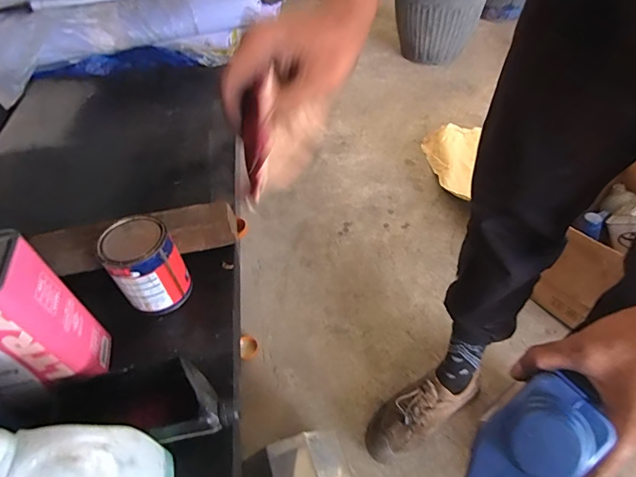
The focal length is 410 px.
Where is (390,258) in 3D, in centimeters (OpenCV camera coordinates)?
(21.0, 5.9, 117.1)

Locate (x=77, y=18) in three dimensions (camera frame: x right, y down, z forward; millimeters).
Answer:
(-692, -631, 1284)

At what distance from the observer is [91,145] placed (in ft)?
3.64

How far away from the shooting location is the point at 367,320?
1067 mm

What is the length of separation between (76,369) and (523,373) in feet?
1.86

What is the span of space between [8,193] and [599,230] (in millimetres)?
1401

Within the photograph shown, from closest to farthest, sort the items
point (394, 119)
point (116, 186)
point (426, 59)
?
point (116, 186)
point (394, 119)
point (426, 59)

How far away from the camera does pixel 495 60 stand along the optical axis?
194.7 centimetres

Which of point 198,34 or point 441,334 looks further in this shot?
point 198,34

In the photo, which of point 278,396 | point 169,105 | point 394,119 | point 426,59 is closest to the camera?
point 278,396

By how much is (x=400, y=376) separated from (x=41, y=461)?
2.337 ft

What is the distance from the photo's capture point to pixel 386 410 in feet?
2.73

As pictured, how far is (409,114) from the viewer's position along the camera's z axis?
169.1 cm

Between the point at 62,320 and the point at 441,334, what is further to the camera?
the point at 441,334

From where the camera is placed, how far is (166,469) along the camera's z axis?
0.51 meters

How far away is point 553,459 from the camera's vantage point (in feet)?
0.85

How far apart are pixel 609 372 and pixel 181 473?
519 millimetres

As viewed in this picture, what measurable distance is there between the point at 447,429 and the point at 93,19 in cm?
146.4

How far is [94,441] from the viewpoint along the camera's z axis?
1.318ft

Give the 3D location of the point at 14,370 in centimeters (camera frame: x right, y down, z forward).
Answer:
(-39.0, 17.2, 54.1)

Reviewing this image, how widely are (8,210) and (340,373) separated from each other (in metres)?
0.83

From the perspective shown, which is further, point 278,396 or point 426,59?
point 426,59

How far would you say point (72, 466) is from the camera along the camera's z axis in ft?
1.34
